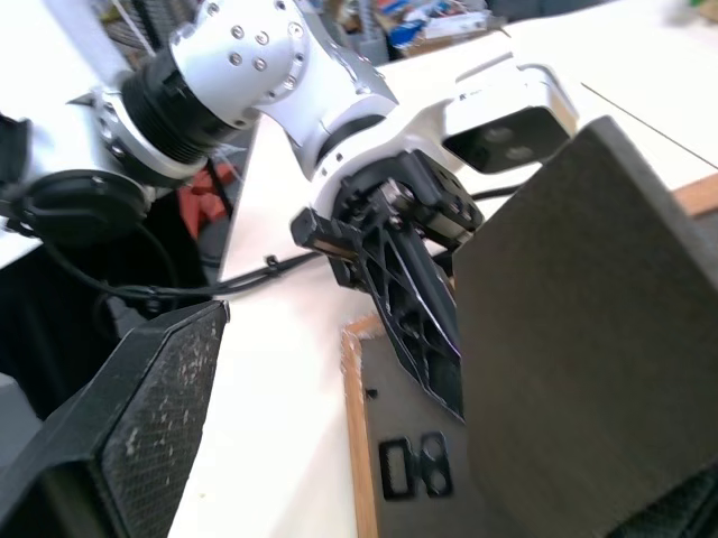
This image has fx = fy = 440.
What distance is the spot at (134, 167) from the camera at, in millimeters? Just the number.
247
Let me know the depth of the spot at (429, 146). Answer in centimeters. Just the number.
17.1
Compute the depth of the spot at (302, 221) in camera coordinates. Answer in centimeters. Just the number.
17.7
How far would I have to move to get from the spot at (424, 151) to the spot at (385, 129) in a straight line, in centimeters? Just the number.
1.8
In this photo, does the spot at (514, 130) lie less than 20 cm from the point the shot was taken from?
yes
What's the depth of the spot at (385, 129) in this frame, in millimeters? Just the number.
172
